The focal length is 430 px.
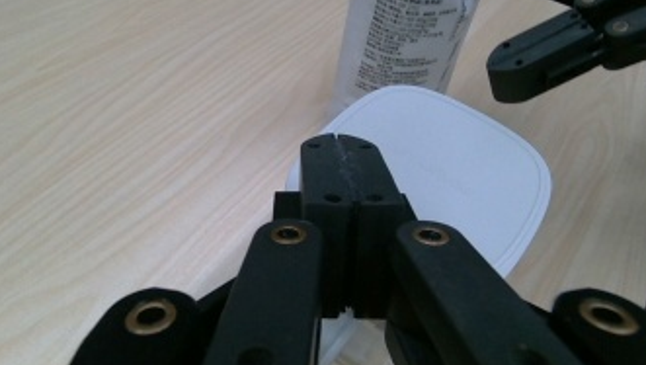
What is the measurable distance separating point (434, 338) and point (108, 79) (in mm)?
335

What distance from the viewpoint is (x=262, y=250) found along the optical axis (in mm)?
71

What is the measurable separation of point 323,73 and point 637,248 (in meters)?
0.249

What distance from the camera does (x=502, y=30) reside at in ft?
1.353

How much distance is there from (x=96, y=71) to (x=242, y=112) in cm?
12.6

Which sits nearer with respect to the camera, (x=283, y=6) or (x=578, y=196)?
(x=578, y=196)

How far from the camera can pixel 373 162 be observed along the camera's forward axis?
104mm

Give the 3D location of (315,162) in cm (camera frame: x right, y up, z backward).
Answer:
(-0.2, 0.5, -10.3)

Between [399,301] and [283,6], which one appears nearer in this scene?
[399,301]

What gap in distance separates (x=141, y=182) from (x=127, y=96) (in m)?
0.085

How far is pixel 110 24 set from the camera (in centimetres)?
36.6

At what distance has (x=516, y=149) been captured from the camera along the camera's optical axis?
0.139m

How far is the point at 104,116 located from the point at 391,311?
284mm

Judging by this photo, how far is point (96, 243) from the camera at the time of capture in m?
0.239

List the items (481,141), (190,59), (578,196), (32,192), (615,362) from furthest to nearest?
(190,59), (578,196), (32,192), (481,141), (615,362)

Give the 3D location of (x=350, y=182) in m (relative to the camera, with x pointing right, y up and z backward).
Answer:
(0.006, 0.000, -0.094)

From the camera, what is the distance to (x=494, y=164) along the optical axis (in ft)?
0.437

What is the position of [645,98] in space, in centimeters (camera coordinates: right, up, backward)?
(27.4, 7.2, -36.6)

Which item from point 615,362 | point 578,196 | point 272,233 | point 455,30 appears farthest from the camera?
point 578,196

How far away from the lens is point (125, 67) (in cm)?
33.2

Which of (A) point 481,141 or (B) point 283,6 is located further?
(B) point 283,6

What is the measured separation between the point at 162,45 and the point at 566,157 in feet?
1.091

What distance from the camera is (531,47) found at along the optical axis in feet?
0.587
